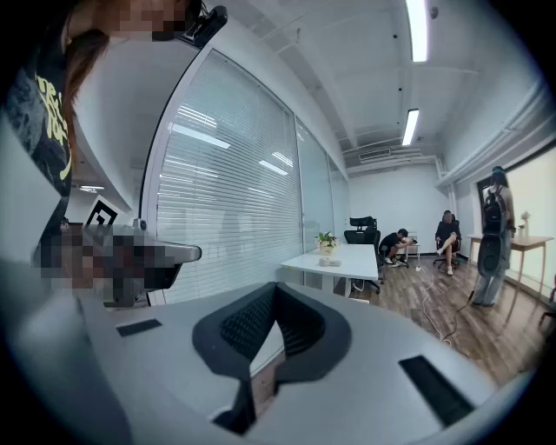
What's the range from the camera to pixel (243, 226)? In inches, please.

Somewhere near 29.0 in.

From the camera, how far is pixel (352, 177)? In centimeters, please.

It's 399.3 cm away.

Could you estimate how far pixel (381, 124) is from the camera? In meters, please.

I'd say 2.285 m.

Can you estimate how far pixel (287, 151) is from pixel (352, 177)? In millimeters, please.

It's about 3815 mm.

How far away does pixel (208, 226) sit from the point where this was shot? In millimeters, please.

It's roughly 579 mm from the lens.

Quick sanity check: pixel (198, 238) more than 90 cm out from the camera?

Nope

